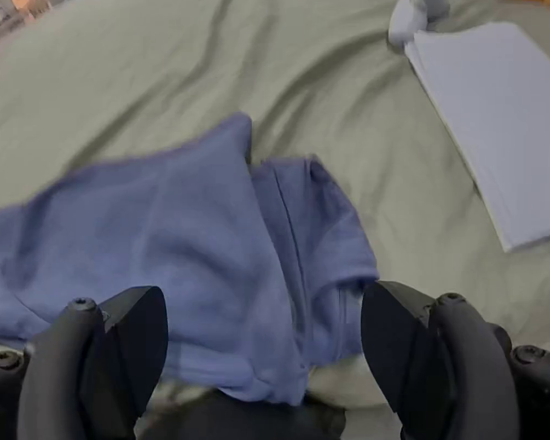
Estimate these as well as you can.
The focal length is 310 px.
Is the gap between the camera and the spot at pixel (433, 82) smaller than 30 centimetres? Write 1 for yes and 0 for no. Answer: 1
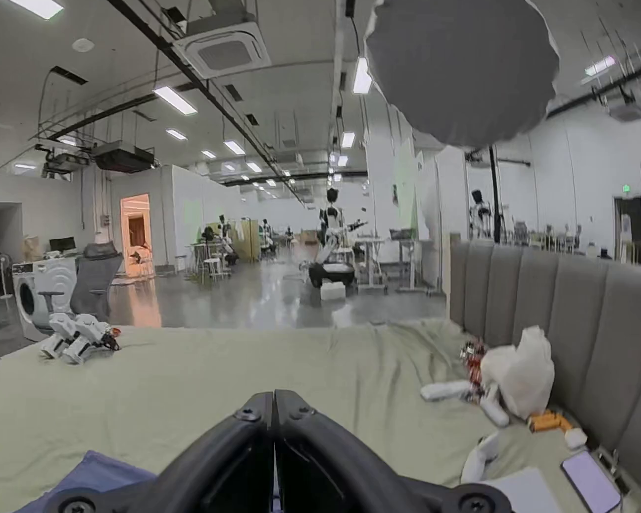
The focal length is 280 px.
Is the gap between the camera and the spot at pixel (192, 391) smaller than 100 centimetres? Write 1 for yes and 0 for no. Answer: 1
